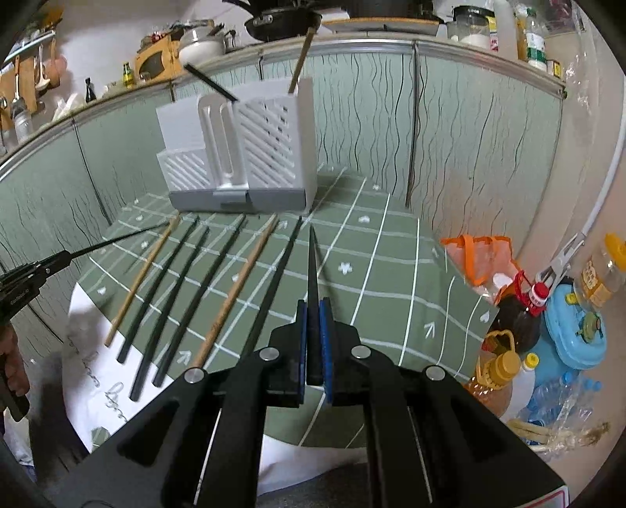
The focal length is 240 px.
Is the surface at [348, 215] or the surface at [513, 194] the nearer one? It's the surface at [348, 215].
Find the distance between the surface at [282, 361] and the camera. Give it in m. Somewhere near 0.079m.
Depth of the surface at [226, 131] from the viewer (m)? I'd say 0.267m.
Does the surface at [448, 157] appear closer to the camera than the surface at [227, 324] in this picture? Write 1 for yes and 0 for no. 0
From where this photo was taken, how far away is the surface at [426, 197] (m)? The surface at [426, 197] sits about 0.626m away.
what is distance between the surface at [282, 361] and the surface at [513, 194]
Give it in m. Roughly 0.745m in a straight line.
